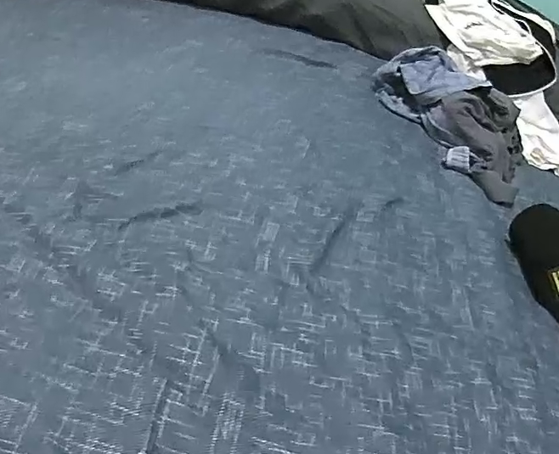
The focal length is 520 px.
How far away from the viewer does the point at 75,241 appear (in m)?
0.281

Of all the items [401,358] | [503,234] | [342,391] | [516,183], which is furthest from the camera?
[516,183]

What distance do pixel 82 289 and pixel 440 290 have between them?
0.746ft

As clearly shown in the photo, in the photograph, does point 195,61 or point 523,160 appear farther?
point 523,160

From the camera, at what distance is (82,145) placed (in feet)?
1.233

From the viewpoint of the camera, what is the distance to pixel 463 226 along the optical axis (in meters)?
0.433

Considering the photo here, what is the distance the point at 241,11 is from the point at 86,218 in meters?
0.600

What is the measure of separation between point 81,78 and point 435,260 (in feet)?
1.230

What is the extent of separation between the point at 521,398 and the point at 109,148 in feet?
1.086

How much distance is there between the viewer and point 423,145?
0.568 metres

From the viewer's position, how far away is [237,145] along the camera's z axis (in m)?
0.429

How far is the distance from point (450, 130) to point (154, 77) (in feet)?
1.064

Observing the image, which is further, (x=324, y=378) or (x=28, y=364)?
(x=324, y=378)

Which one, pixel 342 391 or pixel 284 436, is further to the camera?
pixel 342 391

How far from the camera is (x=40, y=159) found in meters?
0.347

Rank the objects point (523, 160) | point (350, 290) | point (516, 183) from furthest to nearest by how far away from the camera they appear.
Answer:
point (523, 160), point (516, 183), point (350, 290)

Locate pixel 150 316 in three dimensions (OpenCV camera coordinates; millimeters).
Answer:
(-64, 43, 250)

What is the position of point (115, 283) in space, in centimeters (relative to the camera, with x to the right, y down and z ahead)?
(-8.5, 2.7, 26.1)

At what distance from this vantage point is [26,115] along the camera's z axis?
1.313ft

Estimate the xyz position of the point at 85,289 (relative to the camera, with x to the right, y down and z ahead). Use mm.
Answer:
(-99, 29, 253)

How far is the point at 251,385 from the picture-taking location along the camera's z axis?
23.2 cm

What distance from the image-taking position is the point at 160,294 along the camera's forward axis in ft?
0.866

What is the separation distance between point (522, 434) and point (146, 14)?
0.714 meters
